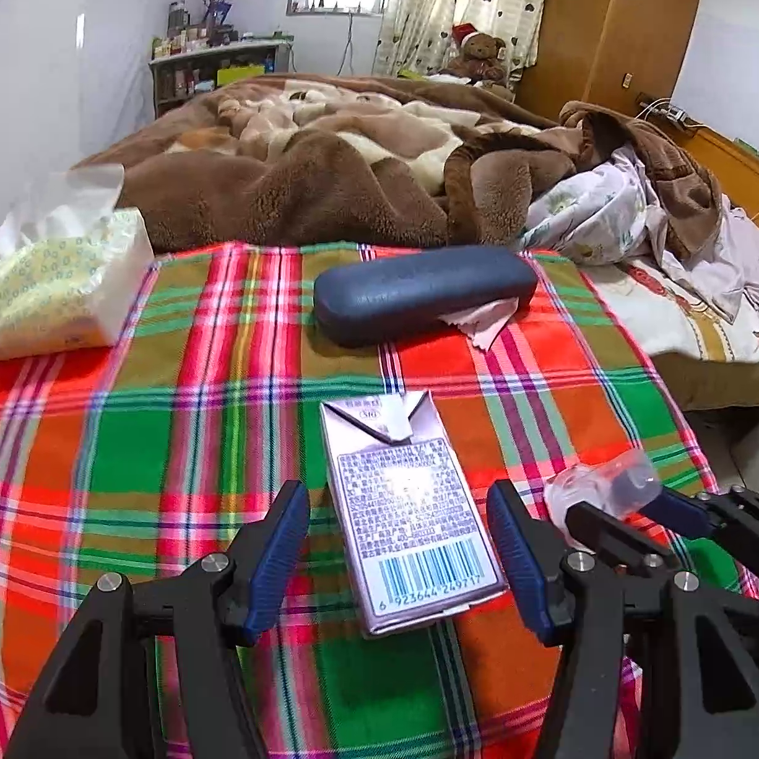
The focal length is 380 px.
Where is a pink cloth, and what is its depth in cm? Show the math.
Position in the image: (486, 320)
Edge pixels: (479, 307), (490, 347)
Size in pixels = √((490 − 479)² + (347 − 307)²) = 41 px
Physical size ≈ 2.4 cm
Depth = focal length × physical size / size in pixels = 380 × 2.4 / 41 = 22.2 cm
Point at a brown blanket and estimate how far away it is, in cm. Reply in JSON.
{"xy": [313, 171], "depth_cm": 33.6}
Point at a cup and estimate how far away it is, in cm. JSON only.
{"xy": [598, 487], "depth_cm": 14.3}
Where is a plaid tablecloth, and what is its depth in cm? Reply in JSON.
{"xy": [96, 450], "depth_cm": 13.8}
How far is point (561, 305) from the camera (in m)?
0.259
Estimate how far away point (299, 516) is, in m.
0.105
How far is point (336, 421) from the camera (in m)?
0.112
